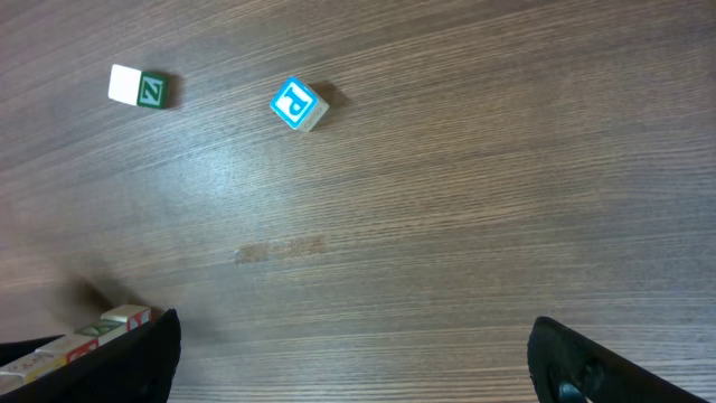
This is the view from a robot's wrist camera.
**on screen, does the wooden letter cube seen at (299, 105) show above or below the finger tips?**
above

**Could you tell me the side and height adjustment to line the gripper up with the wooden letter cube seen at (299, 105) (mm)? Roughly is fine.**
left: 43, up: 22

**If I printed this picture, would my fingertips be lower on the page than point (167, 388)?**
no

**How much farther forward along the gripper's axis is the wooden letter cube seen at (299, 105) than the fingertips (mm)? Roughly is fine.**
208

